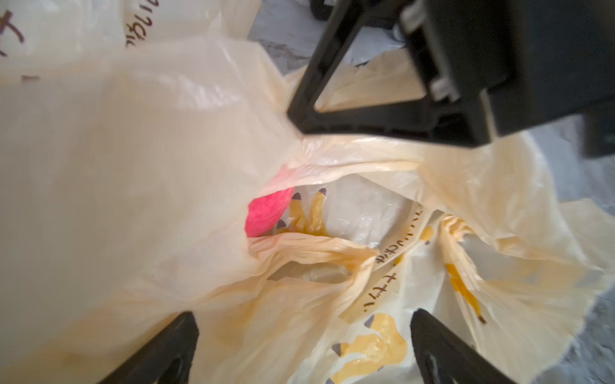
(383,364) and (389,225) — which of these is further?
(389,225)

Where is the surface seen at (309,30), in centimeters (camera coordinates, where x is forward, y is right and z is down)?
(24.2, 0.6, -17.8)

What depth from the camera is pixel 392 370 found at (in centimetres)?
15.2

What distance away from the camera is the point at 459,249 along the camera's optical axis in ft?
0.552

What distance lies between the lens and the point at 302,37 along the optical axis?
0.238 meters

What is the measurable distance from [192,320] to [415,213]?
0.167 meters

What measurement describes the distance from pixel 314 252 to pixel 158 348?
0.335 feet

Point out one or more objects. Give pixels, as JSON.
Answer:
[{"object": "plastic bag", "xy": [116, 166]}]

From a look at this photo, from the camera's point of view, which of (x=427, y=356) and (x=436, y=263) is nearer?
(x=427, y=356)

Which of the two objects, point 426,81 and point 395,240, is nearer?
point 426,81

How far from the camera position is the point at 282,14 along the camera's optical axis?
0.788 feet

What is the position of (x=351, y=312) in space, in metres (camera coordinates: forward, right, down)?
(0.143, 0.032, 0.071)

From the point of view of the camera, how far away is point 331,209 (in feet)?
0.561

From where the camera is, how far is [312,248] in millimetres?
155

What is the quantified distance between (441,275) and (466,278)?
0.052 ft

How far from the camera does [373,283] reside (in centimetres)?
16.1

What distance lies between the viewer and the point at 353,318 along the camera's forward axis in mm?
141

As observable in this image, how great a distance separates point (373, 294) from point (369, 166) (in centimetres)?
8.7
